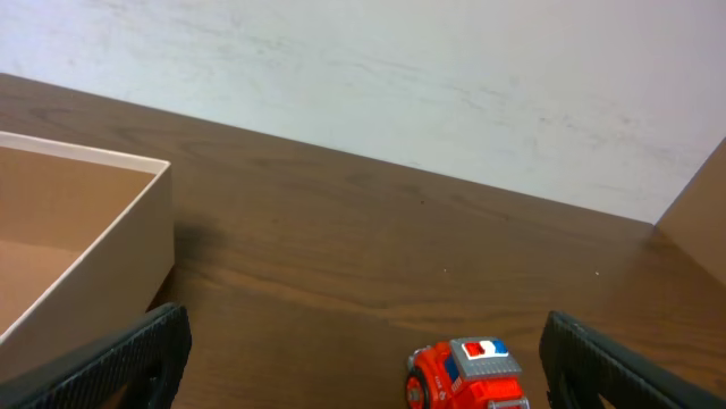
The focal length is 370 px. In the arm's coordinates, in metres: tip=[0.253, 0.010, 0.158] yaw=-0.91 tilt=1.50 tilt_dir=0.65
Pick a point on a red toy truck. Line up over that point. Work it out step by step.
Red toy truck: at (465, 370)
Going straight down, the gripper lands: below the image
Error right in the image ≈ 0.082 m
Error up in the image ≈ 0.077 m
Image right, in the arm's axes = (cos(yaw), sin(yaw)) = (cos(-0.91), sin(-0.91)) = (0.614, -0.790)
Image up, in the arm's axes = (-sin(yaw), cos(yaw)) = (0.790, 0.614)
Move = error right * image right + error up * image up = 0.082 * (0.614, -0.790) + 0.077 * (0.790, 0.614) = (0.111, -0.018) m
Target = tip + move = (0.253, 0.010) + (0.111, -0.018) = (0.364, -0.008) m
Length of the move = sqrt(0.111^2 + (-0.018)^2) = 0.112 m
Lined up already (within 0.02 m)? 0.112 >= 0.02, so no
